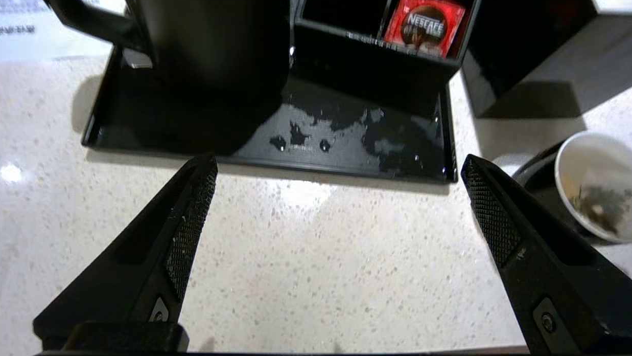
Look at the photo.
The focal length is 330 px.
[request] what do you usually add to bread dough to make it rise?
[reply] yeast
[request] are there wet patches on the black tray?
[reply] yes
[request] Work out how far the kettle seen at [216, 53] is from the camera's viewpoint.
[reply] Around 26.5 centimeters
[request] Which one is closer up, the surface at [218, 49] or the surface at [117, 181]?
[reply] The surface at [218, 49]
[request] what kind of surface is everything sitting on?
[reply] a pale speckled countertop
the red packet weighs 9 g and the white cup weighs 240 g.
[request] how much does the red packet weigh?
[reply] the red packet weighs 9 g.
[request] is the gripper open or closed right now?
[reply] open
